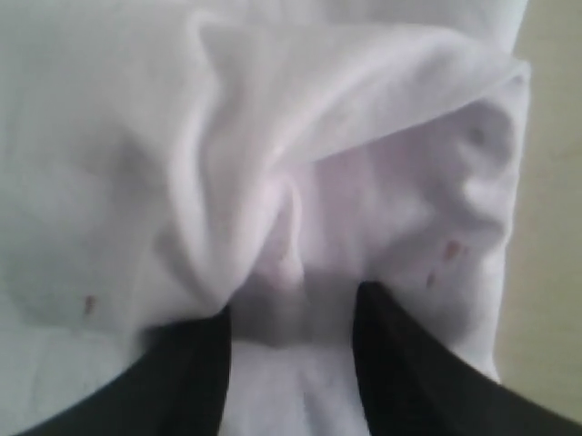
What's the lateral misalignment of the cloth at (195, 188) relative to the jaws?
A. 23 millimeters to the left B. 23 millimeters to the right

A. 23 millimeters to the left

